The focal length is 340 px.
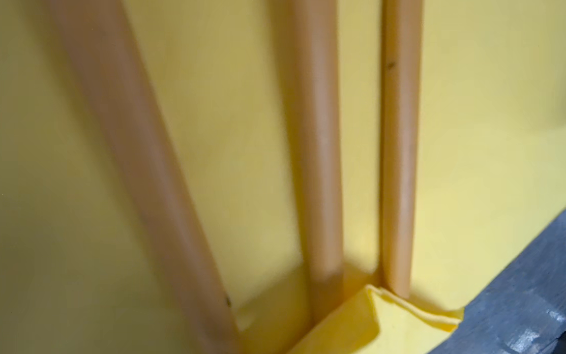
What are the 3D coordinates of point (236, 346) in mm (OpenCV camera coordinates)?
(-11, 37, 78)

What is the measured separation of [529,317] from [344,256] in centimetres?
18.0

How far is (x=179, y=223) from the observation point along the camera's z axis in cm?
6.0

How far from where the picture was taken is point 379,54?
6.5 cm

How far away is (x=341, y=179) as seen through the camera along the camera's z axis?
0.075 m

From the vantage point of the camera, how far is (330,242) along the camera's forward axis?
7.7 centimetres

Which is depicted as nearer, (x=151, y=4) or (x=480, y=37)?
(x=151, y=4)

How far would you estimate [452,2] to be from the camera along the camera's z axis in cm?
6.6

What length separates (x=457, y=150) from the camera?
8.4 centimetres

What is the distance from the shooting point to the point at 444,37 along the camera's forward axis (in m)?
0.068

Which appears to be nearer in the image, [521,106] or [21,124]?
[21,124]

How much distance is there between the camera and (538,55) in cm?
8.0

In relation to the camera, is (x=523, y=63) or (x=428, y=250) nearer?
(x=523, y=63)

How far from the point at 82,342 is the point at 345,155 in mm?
60

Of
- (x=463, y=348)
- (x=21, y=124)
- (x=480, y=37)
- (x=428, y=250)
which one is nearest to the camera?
(x=21, y=124)

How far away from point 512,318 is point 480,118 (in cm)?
15.3

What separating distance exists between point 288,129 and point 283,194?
0.013 meters

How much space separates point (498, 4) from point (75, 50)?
0.076 m

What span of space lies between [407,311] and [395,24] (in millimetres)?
73

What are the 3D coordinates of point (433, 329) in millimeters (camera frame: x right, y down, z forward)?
(50, 47, 108)

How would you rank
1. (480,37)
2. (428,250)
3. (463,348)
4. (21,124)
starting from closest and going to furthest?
(21,124) → (480,37) → (428,250) → (463,348)

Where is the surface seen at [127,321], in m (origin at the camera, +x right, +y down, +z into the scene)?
(-0.029, 0.026, 0.065)

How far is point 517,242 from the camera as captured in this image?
4.81 inches
